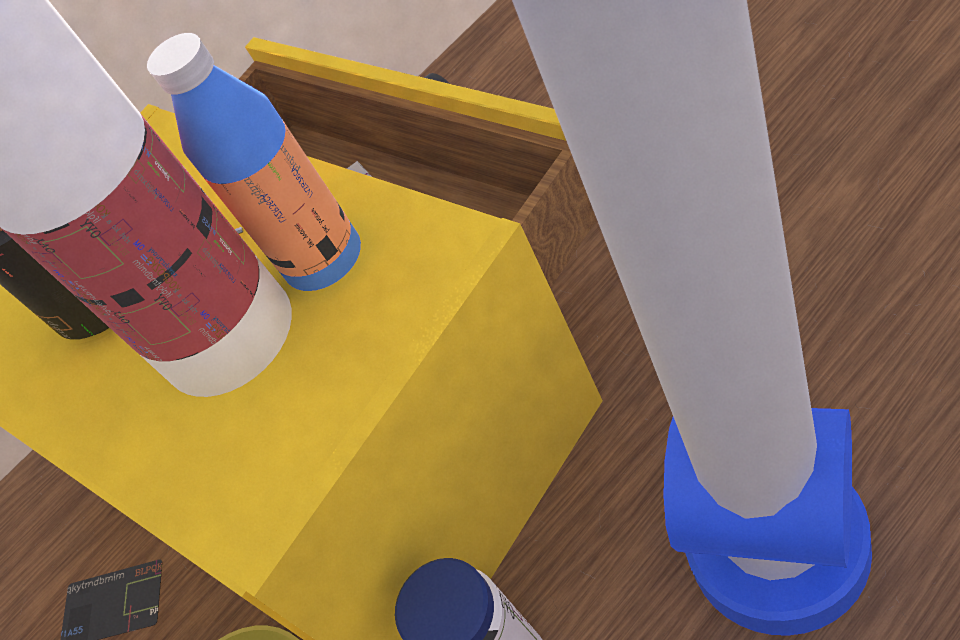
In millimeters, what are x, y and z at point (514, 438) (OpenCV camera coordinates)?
(23, 78, 671)

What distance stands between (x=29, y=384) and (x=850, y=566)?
522 millimetres

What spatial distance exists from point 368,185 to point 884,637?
0.419 metres

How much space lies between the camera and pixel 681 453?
0.555 metres

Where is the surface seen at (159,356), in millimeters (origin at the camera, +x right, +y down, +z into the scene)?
(-178, 20, 568)

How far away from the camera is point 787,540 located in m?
0.537

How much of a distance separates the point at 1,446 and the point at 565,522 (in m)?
0.785

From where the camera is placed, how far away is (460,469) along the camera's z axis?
2.068 ft

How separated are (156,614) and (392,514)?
29.7cm

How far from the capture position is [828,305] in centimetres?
74.1

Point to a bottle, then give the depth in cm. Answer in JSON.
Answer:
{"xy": [255, 166], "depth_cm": 54.1}

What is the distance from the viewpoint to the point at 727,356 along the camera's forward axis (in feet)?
1.334

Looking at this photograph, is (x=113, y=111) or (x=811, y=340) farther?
(x=811, y=340)

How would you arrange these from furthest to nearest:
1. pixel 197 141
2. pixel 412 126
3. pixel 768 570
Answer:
pixel 412 126 → pixel 768 570 → pixel 197 141

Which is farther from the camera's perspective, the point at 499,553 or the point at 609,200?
the point at 499,553

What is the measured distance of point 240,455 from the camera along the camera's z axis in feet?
1.863

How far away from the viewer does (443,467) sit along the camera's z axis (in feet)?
2.015

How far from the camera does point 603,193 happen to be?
1.117 ft
